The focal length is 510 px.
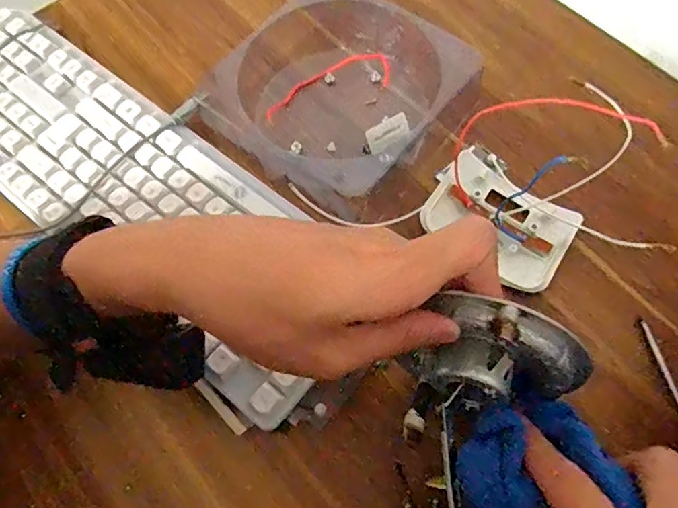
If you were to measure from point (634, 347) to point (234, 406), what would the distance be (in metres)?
0.259

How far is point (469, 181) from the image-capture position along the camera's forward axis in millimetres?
370

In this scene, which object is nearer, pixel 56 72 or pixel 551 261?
pixel 551 261

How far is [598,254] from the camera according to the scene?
1.185ft

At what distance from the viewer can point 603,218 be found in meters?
0.375

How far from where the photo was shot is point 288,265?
0.683 feet

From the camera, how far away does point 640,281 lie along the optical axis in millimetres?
352

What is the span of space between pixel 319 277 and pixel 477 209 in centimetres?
19.9

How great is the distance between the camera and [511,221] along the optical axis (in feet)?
1.178

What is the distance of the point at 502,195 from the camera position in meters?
0.378

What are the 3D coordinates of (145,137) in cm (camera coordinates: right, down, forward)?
(-15.1, -9.1, 39.7)

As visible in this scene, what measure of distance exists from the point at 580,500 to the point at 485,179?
223mm

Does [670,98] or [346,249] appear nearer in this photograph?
[346,249]

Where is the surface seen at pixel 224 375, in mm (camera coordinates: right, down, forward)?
(-72, 76, 319)

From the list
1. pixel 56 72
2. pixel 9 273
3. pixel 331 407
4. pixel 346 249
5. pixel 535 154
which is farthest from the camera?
pixel 56 72

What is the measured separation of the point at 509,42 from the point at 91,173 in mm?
358

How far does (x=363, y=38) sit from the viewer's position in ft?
1.409

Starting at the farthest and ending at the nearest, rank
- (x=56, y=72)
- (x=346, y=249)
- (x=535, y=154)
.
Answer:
(x=56, y=72), (x=535, y=154), (x=346, y=249)

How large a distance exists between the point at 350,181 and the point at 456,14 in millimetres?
193

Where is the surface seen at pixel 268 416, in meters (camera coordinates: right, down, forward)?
(-0.043, 0.099, 0.310)

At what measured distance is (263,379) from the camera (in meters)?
0.319

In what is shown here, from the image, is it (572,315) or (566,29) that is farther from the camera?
(566,29)

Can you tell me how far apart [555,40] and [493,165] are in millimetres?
142
